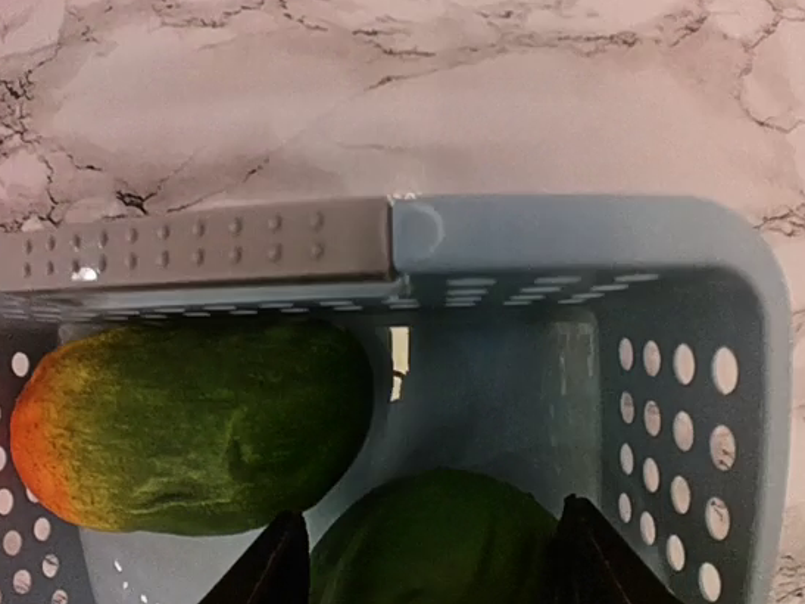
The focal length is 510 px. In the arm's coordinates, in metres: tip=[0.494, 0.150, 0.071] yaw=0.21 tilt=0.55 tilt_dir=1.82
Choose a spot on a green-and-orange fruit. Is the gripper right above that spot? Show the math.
Green-and-orange fruit: pixel (184, 420)
Spot straight below the gripper: (427, 534)
Offset right in the image ~ -0.054 m
Offset up in the image ~ 0.022 m
Image right, in the arm's axes = (cos(yaw), sin(yaw)) = (cos(0.21), sin(0.21)) = (0.978, 0.208)
Image up, in the arm's axes = (-sin(yaw), cos(yaw)) = (-0.208, 0.978)
Move = offset right * image right + offset up * image up = -0.054 * (0.978, 0.208) + 0.022 * (-0.208, 0.978) = (-0.057, 0.010) m
Goal = tip + move = (0.494, 0.150) + (-0.057, 0.010) = (0.437, 0.160) m
Length of the move = sqrt((-0.057)**2 + 0.010**2) = 0.058 m
Lined up (within 0.02 m)? 0.058 >= 0.02, so no
